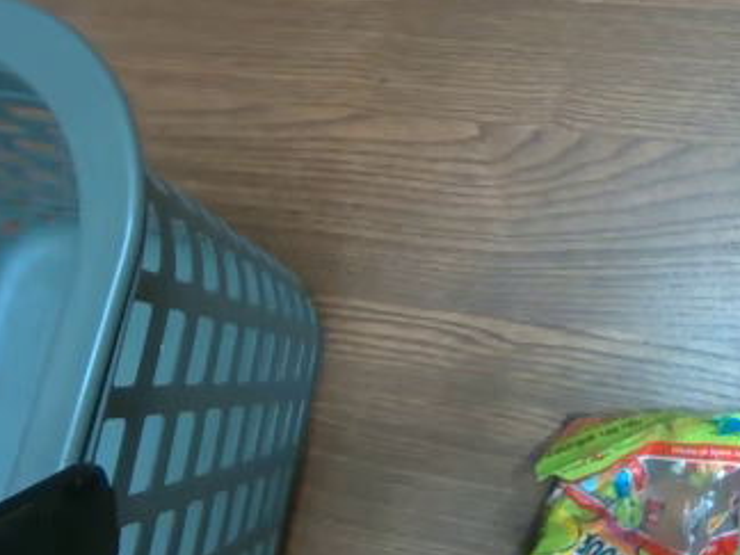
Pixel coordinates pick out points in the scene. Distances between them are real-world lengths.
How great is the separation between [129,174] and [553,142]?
0.31 m

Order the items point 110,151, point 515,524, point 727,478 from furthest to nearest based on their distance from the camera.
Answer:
point 515,524
point 727,478
point 110,151

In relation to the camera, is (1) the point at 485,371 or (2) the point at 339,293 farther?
(2) the point at 339,293

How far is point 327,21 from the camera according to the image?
519mm

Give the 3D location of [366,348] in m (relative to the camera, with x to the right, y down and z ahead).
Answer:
(0.000, 0.044, 0.474)

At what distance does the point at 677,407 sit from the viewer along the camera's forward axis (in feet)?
1.34

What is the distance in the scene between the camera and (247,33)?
1.762 feet

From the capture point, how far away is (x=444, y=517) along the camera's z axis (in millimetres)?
444

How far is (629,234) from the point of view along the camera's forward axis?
43.2 centimetres

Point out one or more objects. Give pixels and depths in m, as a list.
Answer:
- Haribo gummy bag [663, 533]: 0.369 m

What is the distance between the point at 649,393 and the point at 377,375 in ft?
0.54

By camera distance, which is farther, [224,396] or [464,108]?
[464,108]

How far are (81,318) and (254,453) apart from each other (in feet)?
0.63

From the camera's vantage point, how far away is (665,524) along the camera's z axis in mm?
369

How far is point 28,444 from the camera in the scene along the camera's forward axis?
208 millimetres

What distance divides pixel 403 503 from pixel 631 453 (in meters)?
0.14

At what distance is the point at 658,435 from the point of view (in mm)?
379

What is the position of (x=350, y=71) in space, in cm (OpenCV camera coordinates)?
(-1.2, -13.9, 50.7)
